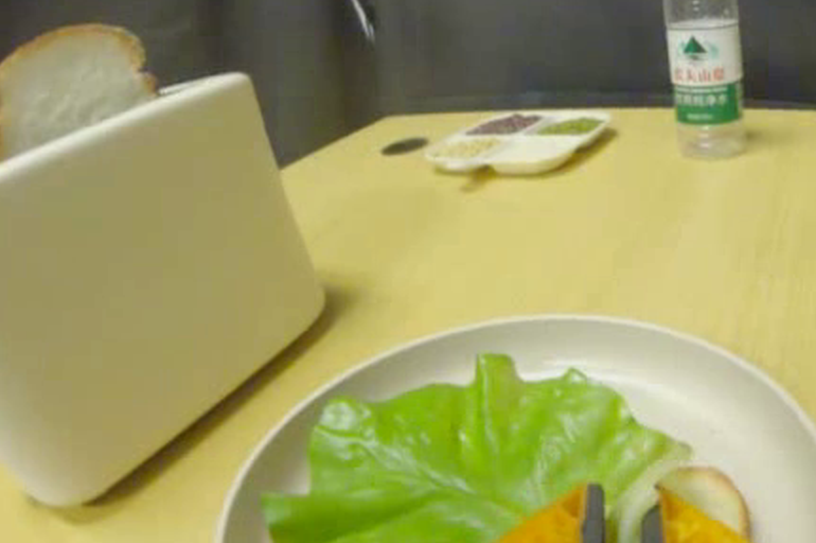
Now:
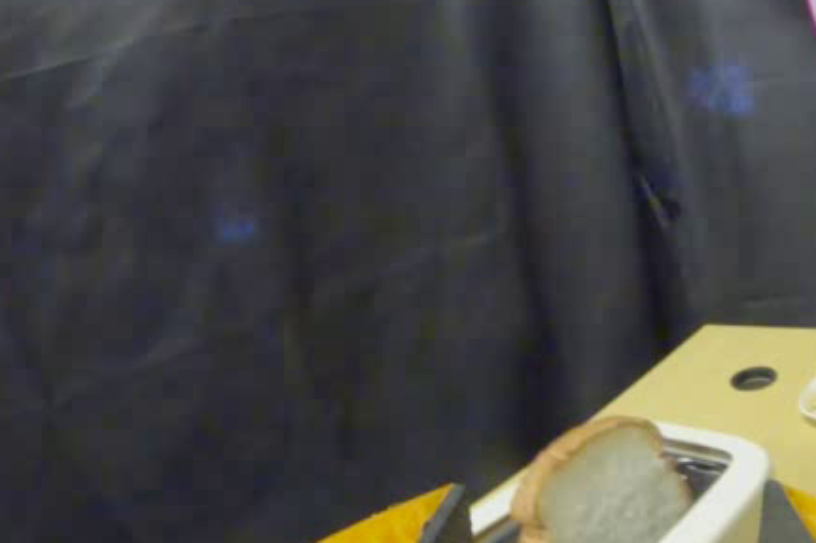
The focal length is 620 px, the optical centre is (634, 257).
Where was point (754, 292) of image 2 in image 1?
[441, 89]
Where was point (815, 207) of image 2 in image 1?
[501, 10]
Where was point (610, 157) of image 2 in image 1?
out of view
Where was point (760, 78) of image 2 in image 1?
out of view
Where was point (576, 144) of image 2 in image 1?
out of view
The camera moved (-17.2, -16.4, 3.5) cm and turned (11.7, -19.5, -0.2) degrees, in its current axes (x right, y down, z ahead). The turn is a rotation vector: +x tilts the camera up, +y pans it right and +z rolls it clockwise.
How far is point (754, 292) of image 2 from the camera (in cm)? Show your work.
In image 1: (441, 89)
Lens distortion: too large to triangulate
Depth by eye ≈ 106.8 cm
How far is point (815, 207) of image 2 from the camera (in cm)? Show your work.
In image 1: (501, 10)
Lens distortion: too large to triangulate
Depth by eye ≈ 95.9 cm
